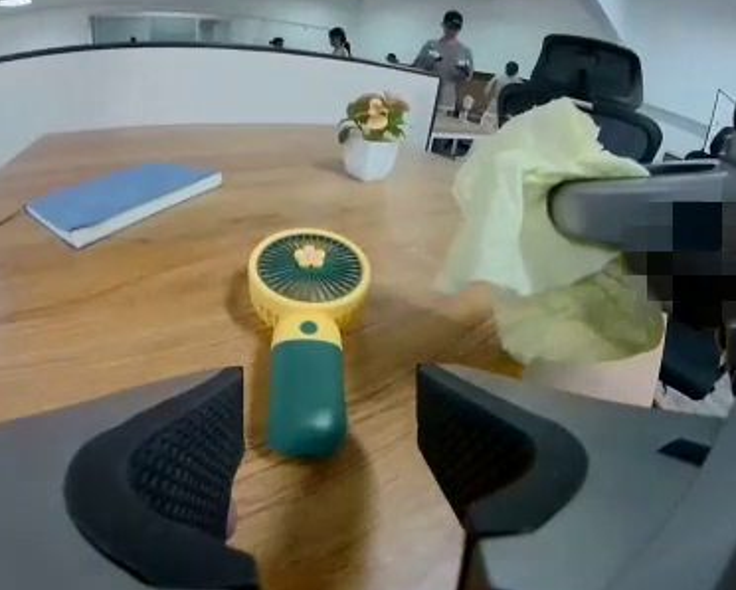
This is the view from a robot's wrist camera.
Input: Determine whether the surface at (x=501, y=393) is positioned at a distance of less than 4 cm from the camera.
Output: No.
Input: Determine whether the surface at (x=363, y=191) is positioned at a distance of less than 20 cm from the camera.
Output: No.
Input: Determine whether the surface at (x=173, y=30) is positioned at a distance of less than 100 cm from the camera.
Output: No.
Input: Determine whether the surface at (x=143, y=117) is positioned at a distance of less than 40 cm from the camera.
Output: No.
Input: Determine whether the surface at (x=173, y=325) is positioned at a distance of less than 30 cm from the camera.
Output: Yes.
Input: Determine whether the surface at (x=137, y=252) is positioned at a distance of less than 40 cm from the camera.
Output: Yes.
